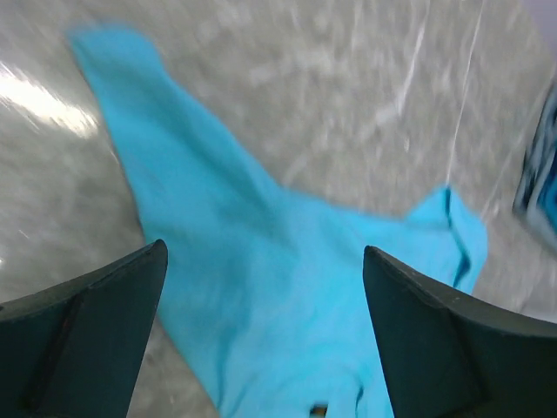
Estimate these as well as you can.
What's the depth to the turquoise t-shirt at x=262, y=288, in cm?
28.8 centimeters
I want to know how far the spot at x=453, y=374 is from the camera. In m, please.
0.072 meters
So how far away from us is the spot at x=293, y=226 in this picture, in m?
0.297 meters
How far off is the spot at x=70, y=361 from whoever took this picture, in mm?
82 millimeters
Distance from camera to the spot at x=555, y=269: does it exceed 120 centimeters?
no
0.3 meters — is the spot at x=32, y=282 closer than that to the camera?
yes
